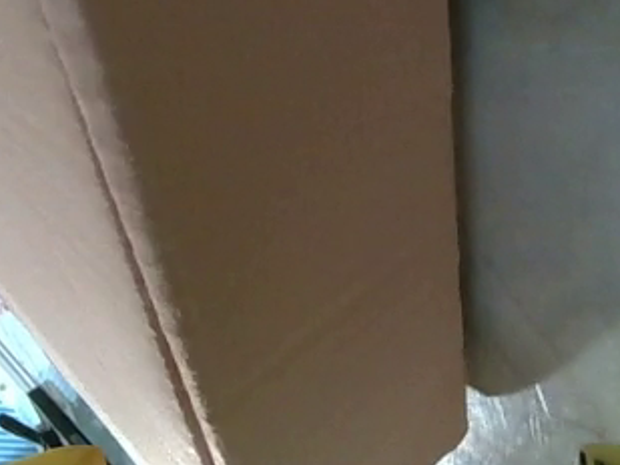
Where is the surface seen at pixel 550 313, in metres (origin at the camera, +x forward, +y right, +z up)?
(0.104, 0.032, -0.011)

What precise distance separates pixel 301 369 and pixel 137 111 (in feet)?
0.127

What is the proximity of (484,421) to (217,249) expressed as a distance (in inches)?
2.98

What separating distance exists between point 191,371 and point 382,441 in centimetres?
3.9

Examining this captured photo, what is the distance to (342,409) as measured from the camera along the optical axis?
0.317 feet

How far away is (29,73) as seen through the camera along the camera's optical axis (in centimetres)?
6.9

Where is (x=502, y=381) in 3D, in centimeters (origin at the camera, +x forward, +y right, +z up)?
(12.1, 2.9, -2.3)

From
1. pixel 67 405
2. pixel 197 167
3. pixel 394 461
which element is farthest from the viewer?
pixel 67 405

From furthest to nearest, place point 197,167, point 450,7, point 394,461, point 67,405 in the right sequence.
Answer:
1. point 67,405
2. point 394,461
3. point 450,7
4. point 197,167

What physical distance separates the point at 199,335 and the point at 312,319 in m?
0.015

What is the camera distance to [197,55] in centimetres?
6.1

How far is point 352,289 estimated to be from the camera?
88mm

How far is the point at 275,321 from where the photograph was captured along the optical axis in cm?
8.1

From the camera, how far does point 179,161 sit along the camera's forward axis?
6.5 centimetres

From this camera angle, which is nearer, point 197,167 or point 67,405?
point 197,167

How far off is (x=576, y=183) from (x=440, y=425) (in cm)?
4.6

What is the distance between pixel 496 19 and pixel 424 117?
0.045ft

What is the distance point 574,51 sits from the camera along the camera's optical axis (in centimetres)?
7.9

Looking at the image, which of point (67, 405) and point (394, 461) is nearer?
point (394, 461)

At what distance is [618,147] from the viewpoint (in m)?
0.081

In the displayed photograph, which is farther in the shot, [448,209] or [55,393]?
[55,393]

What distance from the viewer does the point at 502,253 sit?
10.5 cm

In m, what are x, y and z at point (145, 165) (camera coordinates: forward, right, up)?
(0.063, -0.013, 0.005)
